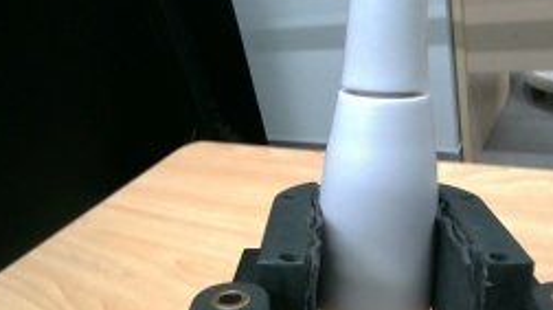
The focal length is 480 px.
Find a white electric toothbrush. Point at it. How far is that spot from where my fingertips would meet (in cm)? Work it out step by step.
Where the fingertips would meet: pixel (370, 221), depth ~ 11.2 cm
White electric toothbrush: pixel (380, 165), depth ~ 8.7 cm
Ahead = object depth - fingertip depth = 8.7 - 11.2 = -2.5 cm
Right of the fingertips ~ 0.0 cm
Down from the fingertips ~ -1.2 cm
Distance = sqrt(ahead**2 + right**2 + down**2) = sqrt((-2.5)**2 + 0.0**2 + (-1.2)**2) = 2.8 cm
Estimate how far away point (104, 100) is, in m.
1.280
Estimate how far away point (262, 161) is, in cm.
49.0
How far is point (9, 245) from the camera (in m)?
1.114
